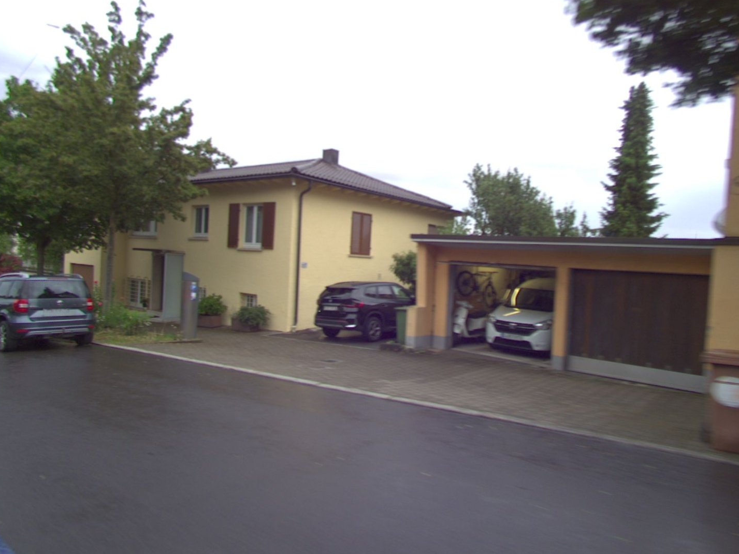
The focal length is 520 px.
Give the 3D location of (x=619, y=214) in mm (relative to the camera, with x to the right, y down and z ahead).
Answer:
(10380, -2544, 21068)

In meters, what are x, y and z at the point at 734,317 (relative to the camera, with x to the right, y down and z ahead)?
(5.77, 0.61, 8.00)

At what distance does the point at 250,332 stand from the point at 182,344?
3215mm

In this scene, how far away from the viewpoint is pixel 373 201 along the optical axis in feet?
63.9

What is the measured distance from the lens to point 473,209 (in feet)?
76.3

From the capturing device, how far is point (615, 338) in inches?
400

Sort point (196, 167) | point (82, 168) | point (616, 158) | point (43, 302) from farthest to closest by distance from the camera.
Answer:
point (616, 158), point (196, 167), point (82, 168), point (43, 302)

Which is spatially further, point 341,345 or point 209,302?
point 209,302

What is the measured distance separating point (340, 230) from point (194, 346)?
273 inches

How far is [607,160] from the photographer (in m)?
21.6

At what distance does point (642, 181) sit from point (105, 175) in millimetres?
19286

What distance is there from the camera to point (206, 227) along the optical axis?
19.1 meters

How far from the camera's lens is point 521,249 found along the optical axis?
1120 cm

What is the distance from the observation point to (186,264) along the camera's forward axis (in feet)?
65.7

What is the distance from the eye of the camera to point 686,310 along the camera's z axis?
9.39m

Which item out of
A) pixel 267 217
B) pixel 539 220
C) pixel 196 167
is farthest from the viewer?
pixel 539 220

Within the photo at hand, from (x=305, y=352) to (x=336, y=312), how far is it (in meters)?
2.04

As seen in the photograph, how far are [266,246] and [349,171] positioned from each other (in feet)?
20.6

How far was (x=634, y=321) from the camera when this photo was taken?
9.96 metres

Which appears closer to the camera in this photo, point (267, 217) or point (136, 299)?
point (267, 217)

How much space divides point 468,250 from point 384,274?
27.5ft

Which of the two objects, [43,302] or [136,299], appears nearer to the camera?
[43,302]

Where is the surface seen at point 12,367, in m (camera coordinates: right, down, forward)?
(-6.20, 1.52, 9.19)
